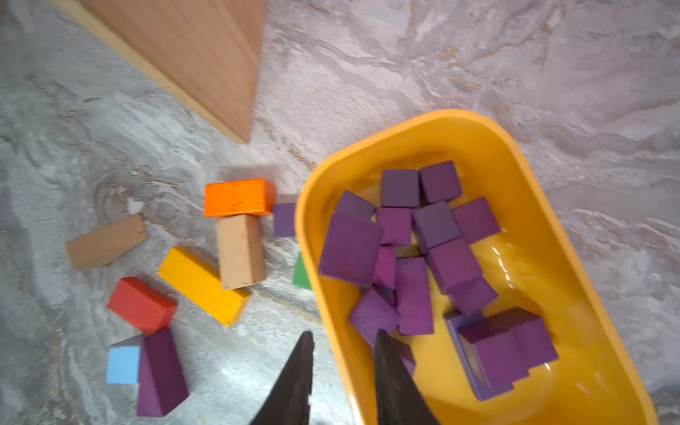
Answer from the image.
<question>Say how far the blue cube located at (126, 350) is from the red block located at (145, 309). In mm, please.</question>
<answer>33 millimetres</answer>
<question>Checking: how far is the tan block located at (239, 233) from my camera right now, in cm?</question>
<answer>21.6 centimetres</answer>
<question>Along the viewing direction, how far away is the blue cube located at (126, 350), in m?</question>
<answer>0.212 metres</answer>
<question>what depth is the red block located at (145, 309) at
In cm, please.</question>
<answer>23.1 centimetres</answer>
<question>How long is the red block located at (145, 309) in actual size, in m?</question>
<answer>0.063 metres</answer>
